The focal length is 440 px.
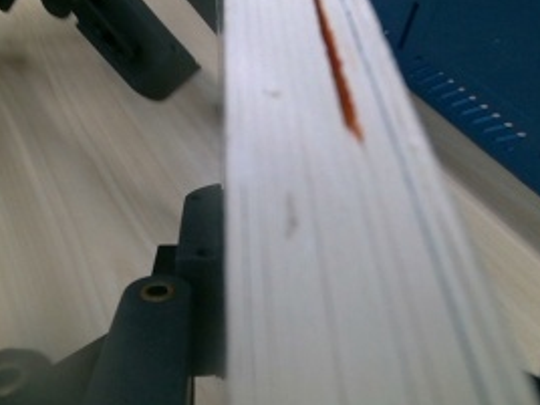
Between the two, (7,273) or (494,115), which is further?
(494,115)

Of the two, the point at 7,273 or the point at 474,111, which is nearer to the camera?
the point at 7,273

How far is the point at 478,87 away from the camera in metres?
0.200

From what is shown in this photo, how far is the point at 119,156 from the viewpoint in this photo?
19.7 centimetres

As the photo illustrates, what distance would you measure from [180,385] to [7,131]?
0.194 metres

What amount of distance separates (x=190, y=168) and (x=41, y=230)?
0.227ft

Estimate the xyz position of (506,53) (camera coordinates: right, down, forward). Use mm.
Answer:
(92, -59, 183)

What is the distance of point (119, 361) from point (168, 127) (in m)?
0.162

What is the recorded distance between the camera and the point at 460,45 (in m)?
0.199

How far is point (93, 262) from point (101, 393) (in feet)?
0.395

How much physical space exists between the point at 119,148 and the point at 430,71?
152mm

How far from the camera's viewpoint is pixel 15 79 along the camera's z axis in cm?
22.2

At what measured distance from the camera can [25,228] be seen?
172mm

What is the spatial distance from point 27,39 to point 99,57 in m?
0.051

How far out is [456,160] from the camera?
0.208 m

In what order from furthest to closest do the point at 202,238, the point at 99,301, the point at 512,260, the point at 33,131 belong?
1. the point at 33,131
2. the point at 512,260
3. the point at 99,301
4. the point at 202,238

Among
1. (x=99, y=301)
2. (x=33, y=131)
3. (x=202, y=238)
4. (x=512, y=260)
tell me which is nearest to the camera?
(x=202, y=238)

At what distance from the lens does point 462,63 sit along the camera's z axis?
0.661 ft

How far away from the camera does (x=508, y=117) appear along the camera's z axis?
7.66 inches

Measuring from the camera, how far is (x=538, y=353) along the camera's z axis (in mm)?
161

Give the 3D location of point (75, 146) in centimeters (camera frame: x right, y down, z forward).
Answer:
(-9.3, -2.7, 19.9)

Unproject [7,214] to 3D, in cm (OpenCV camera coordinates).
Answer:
(-11.3, 0.5, 17.5)
